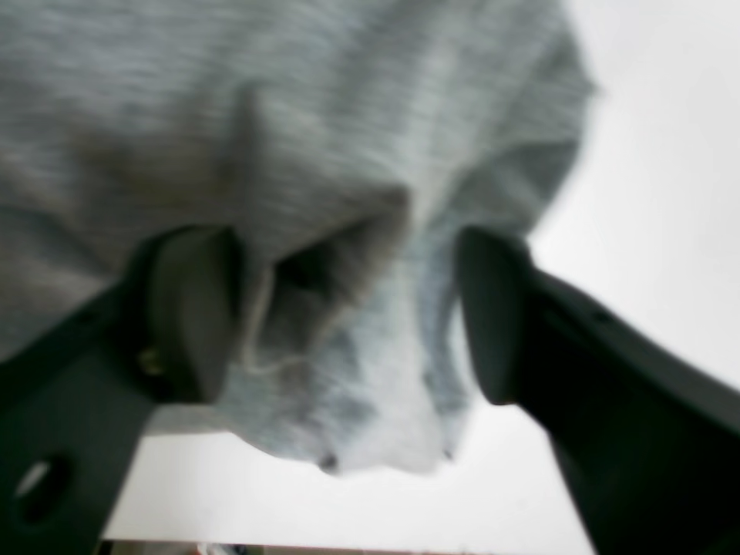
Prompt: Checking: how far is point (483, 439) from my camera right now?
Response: 24.7cm

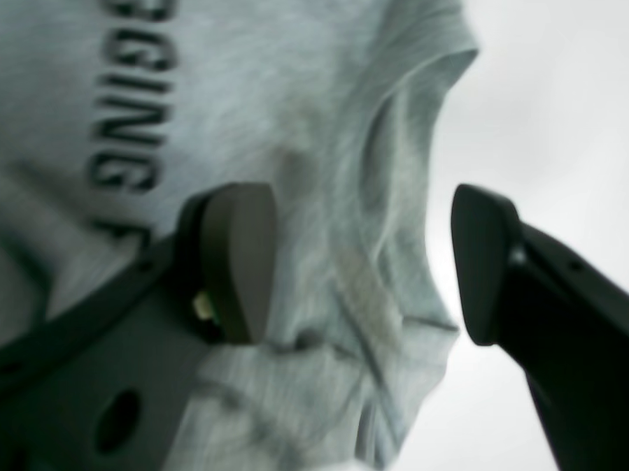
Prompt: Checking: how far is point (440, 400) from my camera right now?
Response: 24.6cm

